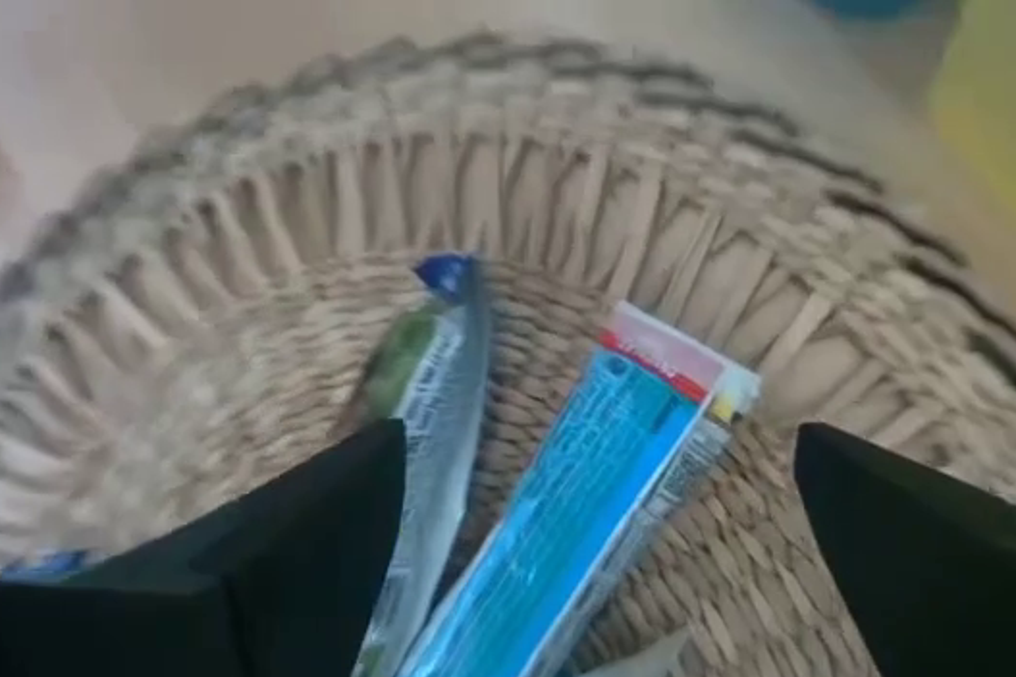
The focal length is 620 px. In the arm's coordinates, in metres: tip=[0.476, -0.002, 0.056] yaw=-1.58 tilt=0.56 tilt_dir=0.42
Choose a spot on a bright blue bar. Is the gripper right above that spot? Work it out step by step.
Bright blue bar: at (596, 512)
Going straight down, the gripper lands at: (643, 446)
Gap right in the picture ≈ -0.011 m
Gap up in the picture ≈ -0.015 m
Picture right, in the arm's axes = (cos(yaw), sin(yaw)) = (cos(-1.58), sin(-1.58)) = (-0.009, -1.000)
Picture up, in the arm's axes = (-sin(yaw), cos(yaw)) = (1.000, -0.009)
Move = gap right × picture right + gap up × picture up = -0.011 × (-0.009, -1.000) + (-0.015) × (1.000, -0.009) = (-0.015, 0.011) m
New position = tip + move = (0.476, -0.002) + (-0.015, 0.011) = (0.461, 0.009) m
Length of the move = √((-0.015)² + 0.011²) = 0.019 m
Lined up (within 0.02 m)? 0.019 < 0.02, so yes
